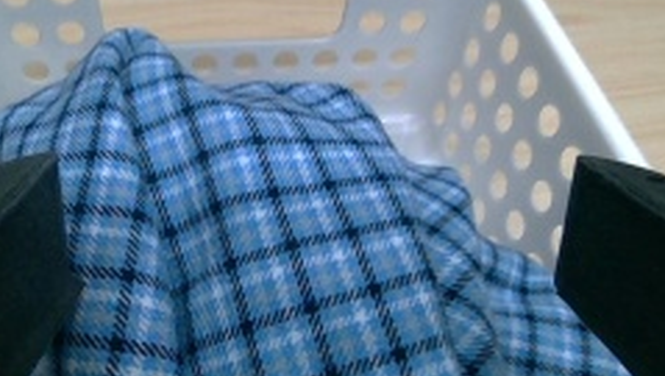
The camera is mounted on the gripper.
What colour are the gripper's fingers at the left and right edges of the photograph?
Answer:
The gripper's fingers are black.
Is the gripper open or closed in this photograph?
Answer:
It is open.
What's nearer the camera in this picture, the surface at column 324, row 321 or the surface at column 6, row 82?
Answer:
surface at column 324, row 321
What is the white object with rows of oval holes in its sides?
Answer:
A plastic basket.
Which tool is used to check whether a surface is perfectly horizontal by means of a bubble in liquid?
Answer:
A spirit level.
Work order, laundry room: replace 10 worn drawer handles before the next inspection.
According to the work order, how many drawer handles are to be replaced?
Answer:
10 drawer handles.
